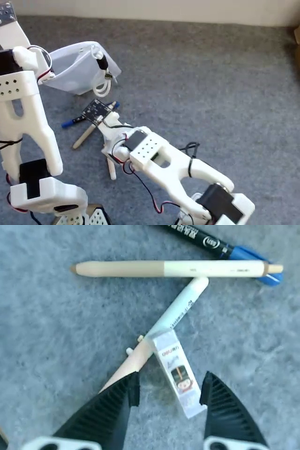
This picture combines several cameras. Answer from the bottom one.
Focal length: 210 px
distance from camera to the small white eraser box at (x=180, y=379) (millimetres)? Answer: 140 millimetres
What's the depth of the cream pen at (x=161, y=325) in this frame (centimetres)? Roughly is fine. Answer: 15 centimetres
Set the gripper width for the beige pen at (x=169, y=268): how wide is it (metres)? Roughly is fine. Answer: 0.01 metres
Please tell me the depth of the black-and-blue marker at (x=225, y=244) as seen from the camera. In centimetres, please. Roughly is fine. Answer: 15 centimetres
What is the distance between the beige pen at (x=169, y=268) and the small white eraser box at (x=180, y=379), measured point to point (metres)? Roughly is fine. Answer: 0.08 metres
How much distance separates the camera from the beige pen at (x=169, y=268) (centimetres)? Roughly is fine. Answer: 14 centimetres
